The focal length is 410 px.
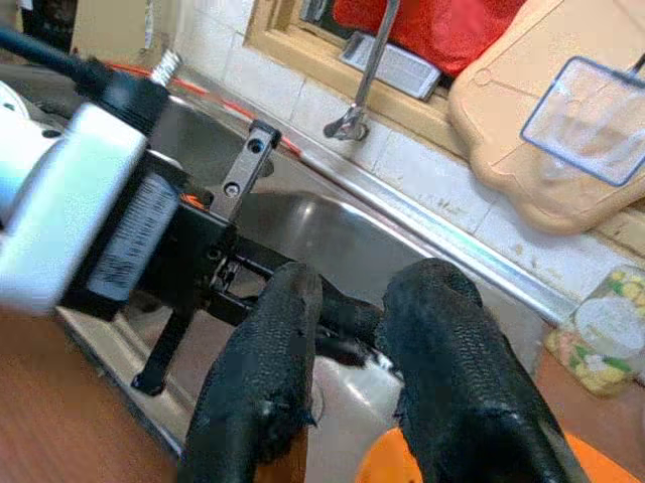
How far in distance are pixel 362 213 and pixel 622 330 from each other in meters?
0.32

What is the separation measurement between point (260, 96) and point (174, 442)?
2.177ft

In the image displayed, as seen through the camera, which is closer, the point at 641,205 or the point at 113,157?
the point at 113,157

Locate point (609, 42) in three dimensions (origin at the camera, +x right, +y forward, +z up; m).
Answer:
(0.324, 0.456, 0.223)

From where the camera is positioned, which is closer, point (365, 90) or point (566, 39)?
point (566, 39)

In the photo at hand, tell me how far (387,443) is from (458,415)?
19.5 centimetres

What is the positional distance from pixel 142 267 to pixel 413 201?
0.55 metres

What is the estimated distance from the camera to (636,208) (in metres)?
0.49

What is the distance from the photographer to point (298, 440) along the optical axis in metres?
0.06

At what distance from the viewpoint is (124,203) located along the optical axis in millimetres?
102

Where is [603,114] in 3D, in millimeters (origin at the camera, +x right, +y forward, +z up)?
(310, 446, 139)

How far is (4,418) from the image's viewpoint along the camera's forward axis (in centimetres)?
19.8

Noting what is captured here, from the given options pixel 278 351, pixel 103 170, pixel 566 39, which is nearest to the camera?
pixel 278 351

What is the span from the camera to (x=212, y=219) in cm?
14.4

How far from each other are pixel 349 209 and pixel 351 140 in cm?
14.9

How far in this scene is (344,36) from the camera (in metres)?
0.72

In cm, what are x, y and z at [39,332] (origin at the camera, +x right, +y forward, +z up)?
(-17.0, 24.2, -5.6)

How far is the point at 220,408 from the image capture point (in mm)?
60

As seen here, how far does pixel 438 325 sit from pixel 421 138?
580mm

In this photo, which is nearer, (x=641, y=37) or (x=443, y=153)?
(x=641, y=37)

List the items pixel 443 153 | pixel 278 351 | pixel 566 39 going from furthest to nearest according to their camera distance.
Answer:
pixel 443 153 → pixel 566 39 → pixel 278 351

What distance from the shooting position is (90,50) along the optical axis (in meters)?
0.69

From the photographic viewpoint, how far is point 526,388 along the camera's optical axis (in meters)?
0.06
